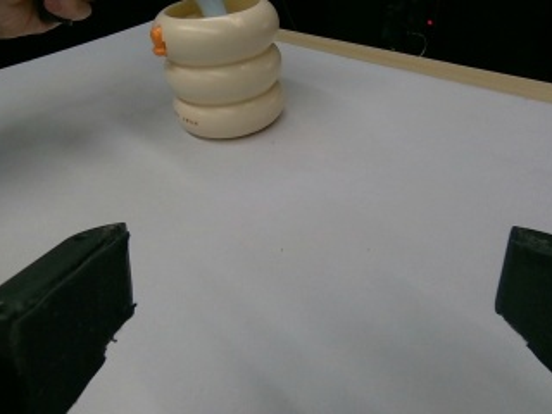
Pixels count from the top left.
Ranking the point at (163, 211) and the point at (435, 299) by depth, the farther comes out as the point at (163, 211).
Along the camera's viewing axis, the holder at (221, 73) is 29.0 cm out.
In this photo, of the point at (383, 213) and the point at (154, 176), the one closer to the camera is the point at (383, 213).
